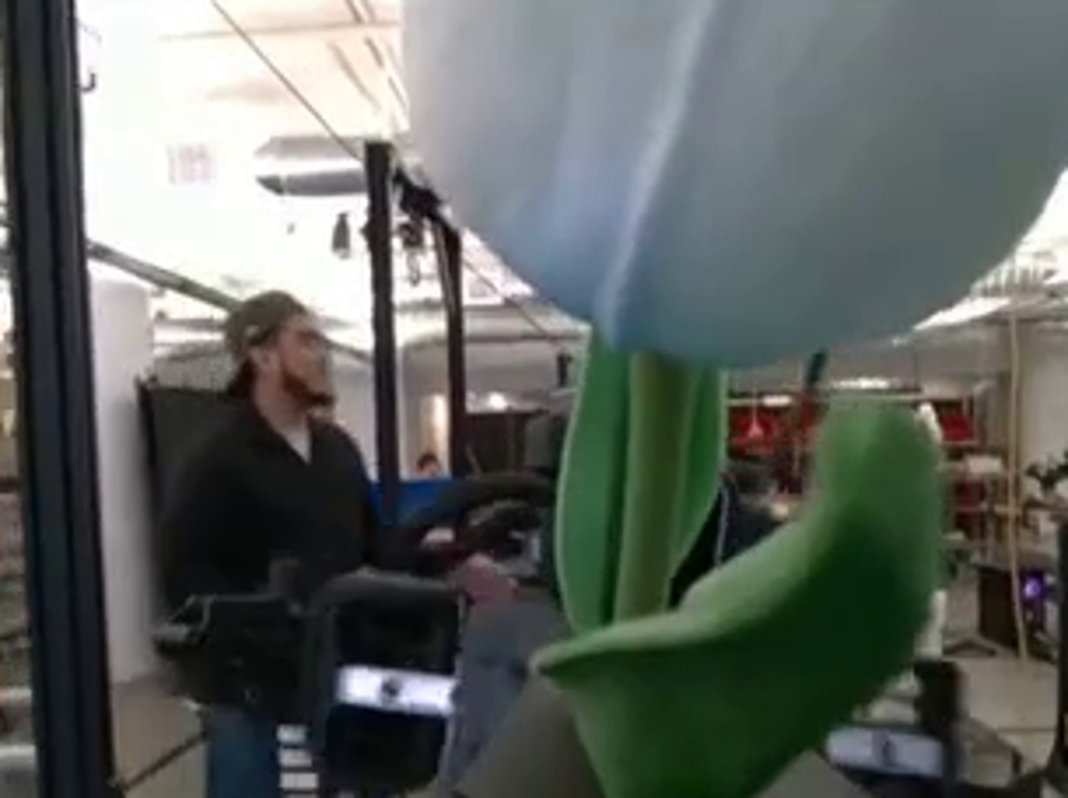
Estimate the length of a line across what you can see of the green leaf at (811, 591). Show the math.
Physical span ≈ 2.9 cm
Opposite edges: (597, 767), (939, 488)
Apparent span = √((939 - 597)² + (767 - 488)²) = 441 px
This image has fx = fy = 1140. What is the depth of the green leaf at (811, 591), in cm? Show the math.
Distance from the camera = focal length × physical span / apparent span = 1140 × 2.9 / 441 = 7.5 cm
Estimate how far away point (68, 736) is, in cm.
64.3
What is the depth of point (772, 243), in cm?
7.8
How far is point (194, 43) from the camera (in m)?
4.405
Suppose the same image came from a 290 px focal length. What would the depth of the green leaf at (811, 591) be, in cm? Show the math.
Distance from the camera = focal length × physical span / apparent span = 290 × 2.9 / 441 = 1.9 cm
